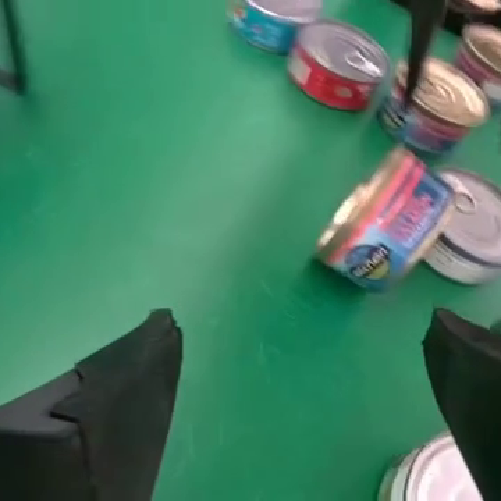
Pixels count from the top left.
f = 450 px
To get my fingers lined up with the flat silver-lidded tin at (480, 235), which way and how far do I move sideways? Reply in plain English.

Probably 142 mm right.

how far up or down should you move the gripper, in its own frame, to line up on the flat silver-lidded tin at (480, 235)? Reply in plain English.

The gripper should go 39 mm down.

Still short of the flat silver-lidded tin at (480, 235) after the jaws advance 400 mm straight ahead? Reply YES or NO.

NO

